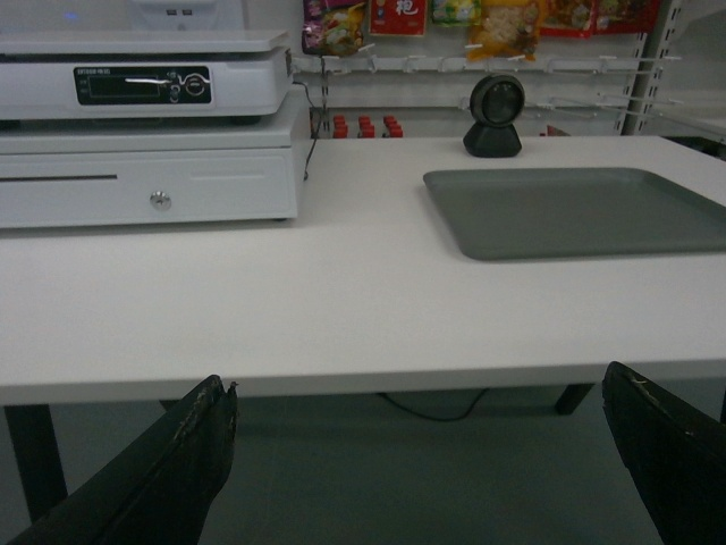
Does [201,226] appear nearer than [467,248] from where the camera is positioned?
No

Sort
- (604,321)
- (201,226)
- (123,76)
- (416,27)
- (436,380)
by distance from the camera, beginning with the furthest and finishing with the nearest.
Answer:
(416,27)
(201,226)
(123,76)
(604,321)
(436,380)

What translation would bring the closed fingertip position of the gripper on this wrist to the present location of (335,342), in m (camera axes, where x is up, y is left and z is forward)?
(-0.025, 0.036, 0.261)

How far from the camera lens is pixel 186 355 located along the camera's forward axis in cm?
34.5

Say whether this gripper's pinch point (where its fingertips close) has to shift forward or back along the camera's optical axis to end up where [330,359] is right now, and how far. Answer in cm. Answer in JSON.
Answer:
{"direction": "forward", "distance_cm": 24.2}

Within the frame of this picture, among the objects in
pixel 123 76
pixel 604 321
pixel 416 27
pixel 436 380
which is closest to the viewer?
pixel 436 380

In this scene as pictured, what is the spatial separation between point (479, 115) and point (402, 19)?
60.1 cm

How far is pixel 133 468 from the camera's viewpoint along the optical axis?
7.2cm

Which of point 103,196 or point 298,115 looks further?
point 298,115

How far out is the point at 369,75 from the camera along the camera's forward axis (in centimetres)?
132.3

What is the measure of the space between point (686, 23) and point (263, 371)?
155.9cm

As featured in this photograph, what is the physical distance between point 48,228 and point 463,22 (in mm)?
1126

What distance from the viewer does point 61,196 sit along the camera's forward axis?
500mm

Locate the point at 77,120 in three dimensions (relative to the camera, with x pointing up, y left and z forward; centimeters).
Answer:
(18.0, 32.7, 50.9)

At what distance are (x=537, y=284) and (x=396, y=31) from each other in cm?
105.7

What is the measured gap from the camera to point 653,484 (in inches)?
3.34

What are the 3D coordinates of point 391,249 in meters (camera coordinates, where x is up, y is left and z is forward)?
(0.035, -0.024, 0.503)

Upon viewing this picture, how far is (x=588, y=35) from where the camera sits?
4.128 feet

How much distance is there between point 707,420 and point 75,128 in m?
0.587

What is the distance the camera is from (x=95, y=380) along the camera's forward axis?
319 millimetres

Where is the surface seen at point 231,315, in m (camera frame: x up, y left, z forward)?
(-0.029, 0.119, 0.393)

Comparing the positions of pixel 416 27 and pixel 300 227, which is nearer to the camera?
pixel 300 227

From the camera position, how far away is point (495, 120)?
803 mm

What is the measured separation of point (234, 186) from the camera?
515 mm

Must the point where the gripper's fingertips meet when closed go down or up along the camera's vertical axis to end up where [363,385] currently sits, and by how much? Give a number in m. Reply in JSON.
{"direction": "down", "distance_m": 0.054}

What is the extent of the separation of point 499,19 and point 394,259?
1051 mm

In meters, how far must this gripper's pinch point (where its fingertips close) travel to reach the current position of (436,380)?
0.246
